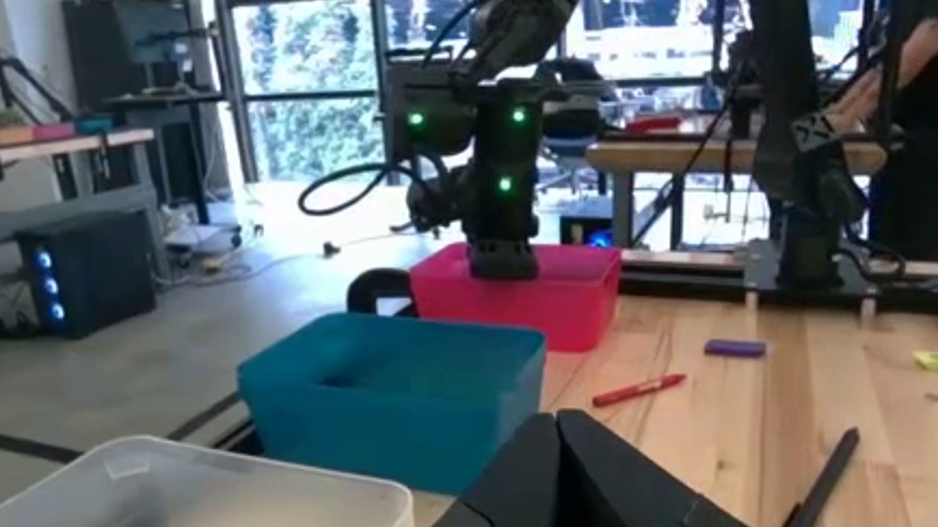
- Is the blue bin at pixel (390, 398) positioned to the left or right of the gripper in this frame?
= left
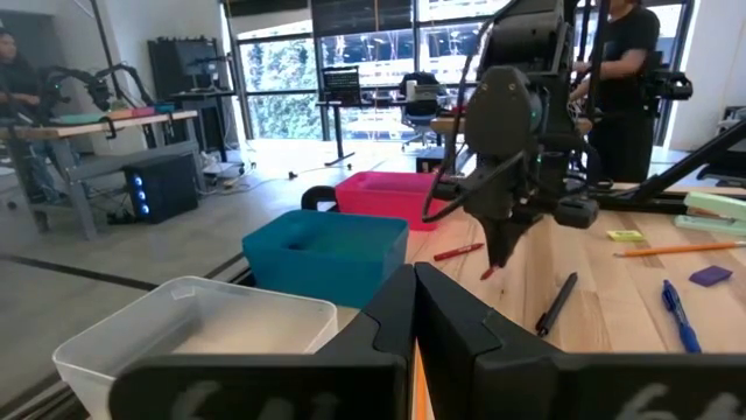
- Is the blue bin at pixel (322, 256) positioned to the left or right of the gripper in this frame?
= left
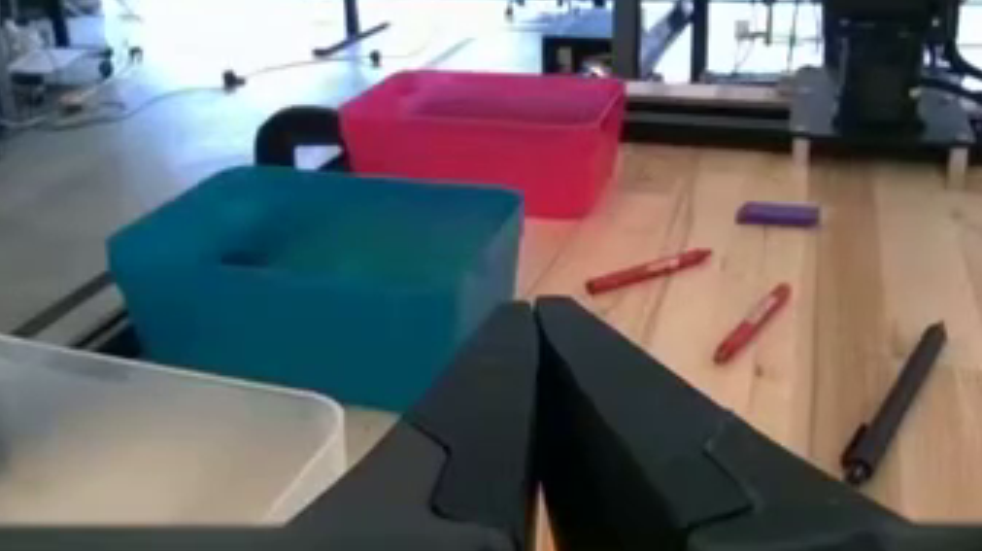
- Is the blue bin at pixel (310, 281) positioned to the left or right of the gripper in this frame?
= left
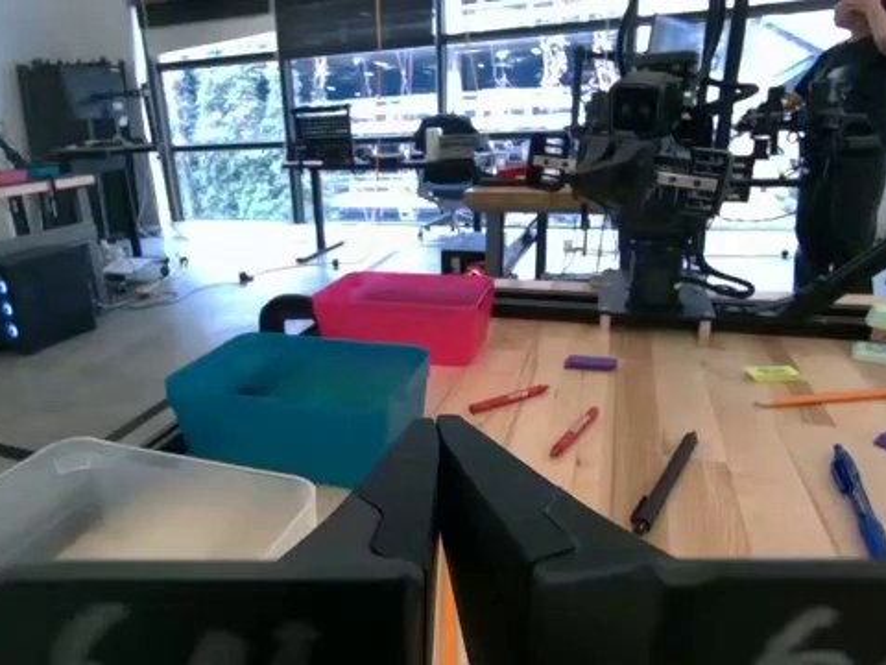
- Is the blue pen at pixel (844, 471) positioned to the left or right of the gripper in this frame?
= right
